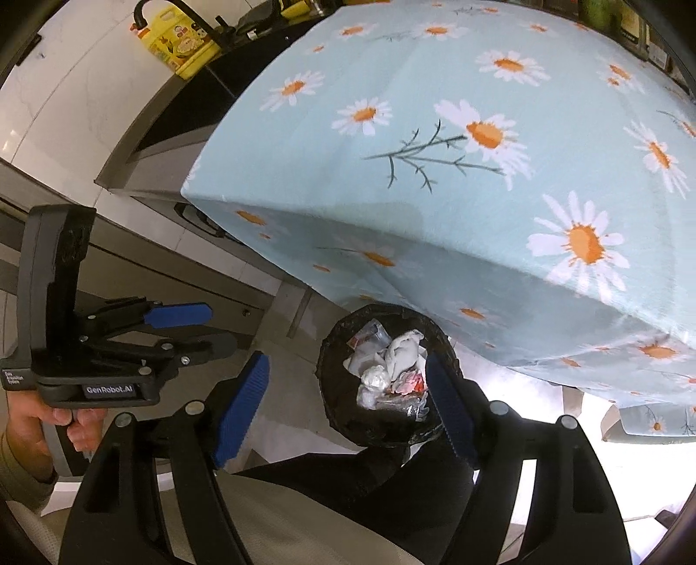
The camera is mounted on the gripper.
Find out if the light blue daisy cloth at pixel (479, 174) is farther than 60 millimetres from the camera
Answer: Yes
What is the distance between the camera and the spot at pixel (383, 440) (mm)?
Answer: 398 millimetres
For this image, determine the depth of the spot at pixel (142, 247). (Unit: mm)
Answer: 578 millimetres
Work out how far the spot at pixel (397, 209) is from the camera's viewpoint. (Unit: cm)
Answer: 11.9 centimetres
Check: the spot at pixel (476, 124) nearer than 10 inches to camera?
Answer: Yes
